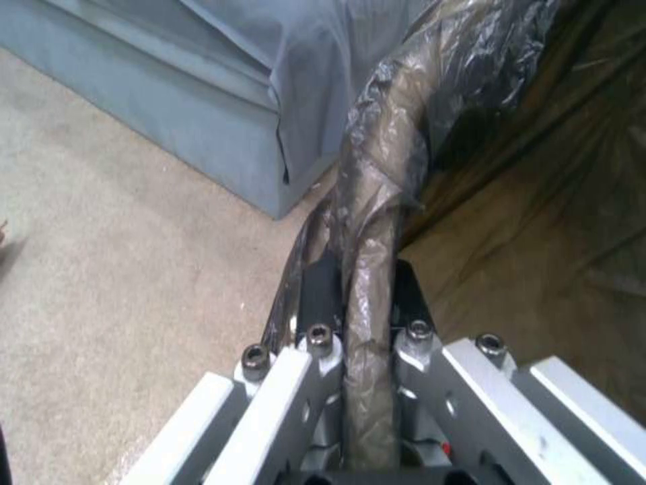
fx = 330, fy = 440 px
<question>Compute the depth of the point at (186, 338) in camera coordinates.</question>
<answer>48.2 cm.</answer>
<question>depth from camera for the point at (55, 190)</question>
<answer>59.9 cm.</answer>
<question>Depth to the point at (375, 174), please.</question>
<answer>11.3 cm.</answer>
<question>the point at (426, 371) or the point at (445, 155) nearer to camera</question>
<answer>The point at (426, 371).</answer>
